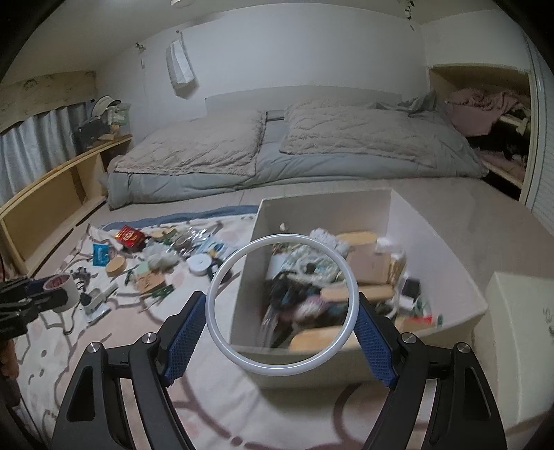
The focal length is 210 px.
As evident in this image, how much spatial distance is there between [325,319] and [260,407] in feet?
0.449

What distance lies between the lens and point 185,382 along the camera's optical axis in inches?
8.60

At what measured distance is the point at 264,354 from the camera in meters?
0.153

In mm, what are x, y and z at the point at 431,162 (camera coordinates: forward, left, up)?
(708, -661, 326)

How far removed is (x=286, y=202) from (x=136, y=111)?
1.315 meters

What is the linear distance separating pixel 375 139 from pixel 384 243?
21.63 inches

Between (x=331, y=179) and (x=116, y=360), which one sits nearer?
(x=116, y=360)

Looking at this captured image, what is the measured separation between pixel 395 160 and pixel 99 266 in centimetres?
110.4

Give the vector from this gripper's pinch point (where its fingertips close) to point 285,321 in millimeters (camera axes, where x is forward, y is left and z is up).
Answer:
(103, -6, -59)

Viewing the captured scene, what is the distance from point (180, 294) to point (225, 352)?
0.321 meters

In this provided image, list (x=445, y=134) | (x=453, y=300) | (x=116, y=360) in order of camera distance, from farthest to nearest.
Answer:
(x=445, y=134) → (x=453, y=300) → (x=116, y=360)

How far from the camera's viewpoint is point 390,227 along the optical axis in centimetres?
40.5

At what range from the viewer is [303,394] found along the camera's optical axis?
202 millimetres

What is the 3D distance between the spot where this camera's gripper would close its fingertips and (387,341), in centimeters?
7.4

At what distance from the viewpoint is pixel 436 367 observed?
52 mm

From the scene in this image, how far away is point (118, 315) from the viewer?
0.313m

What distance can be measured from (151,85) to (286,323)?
145.4 centimetres

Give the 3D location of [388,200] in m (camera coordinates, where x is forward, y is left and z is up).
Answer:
(0.389, -0.221, 0.075)

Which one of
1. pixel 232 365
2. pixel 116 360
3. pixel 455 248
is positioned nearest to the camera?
pixel 116 360

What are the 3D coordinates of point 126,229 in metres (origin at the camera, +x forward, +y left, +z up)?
(0.502, 0.439, 0.025)

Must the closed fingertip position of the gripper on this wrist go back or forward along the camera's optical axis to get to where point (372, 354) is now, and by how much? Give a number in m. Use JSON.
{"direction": "back", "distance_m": 0.055}

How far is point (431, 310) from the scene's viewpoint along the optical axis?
244 mm

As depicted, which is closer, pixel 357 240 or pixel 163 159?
pixel 357 240

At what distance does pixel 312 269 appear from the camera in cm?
32.0

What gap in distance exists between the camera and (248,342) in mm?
202

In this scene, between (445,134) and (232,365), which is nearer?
(232,365)

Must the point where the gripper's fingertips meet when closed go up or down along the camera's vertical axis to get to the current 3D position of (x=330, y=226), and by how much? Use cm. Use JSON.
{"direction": "up", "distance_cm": 6.0}
